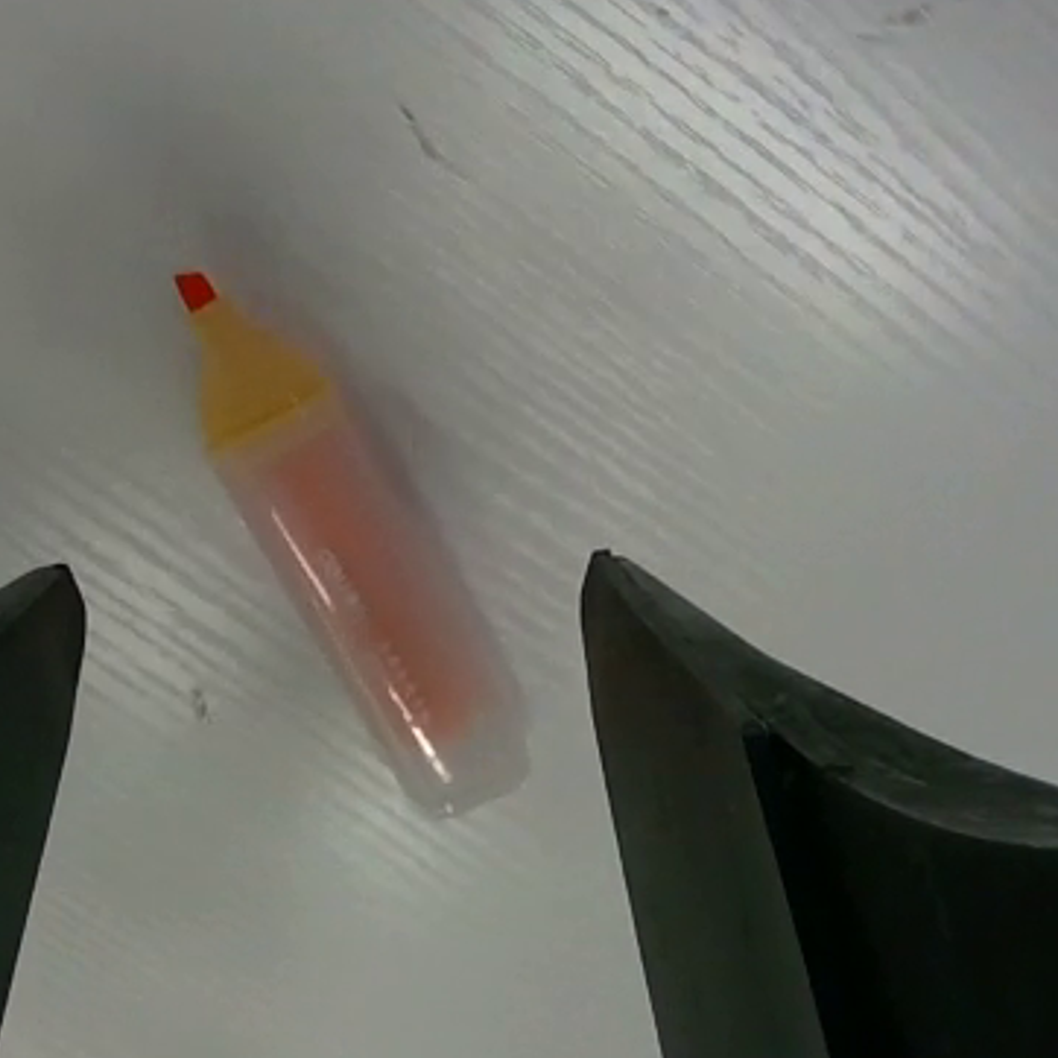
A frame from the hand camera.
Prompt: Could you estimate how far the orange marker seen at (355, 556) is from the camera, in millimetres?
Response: 196 mm, roughly.

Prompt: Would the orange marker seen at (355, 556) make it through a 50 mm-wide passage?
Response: yes

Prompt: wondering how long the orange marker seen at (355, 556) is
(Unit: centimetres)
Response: 10.9 cm or so.

